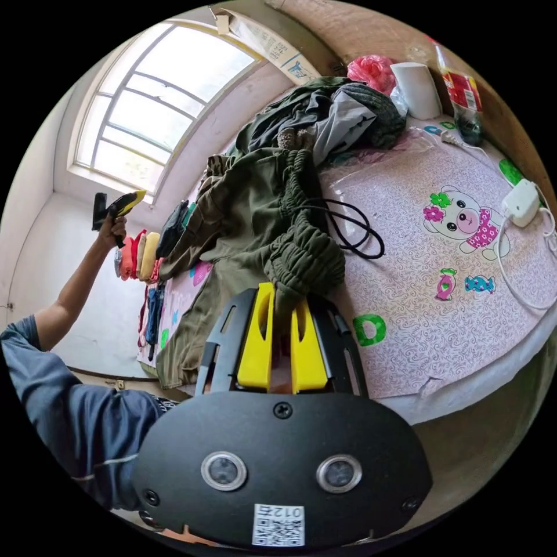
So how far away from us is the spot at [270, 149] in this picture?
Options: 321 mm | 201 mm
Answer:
321 mm
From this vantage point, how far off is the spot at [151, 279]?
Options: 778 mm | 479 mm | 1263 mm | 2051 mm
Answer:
1263 mm
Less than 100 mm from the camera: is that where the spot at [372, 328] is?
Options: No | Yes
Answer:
No
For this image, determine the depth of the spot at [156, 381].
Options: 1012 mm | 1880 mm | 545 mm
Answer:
1880 mm
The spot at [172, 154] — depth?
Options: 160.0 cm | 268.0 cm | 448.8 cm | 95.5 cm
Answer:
160.0 cm
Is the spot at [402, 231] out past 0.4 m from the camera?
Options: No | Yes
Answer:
No
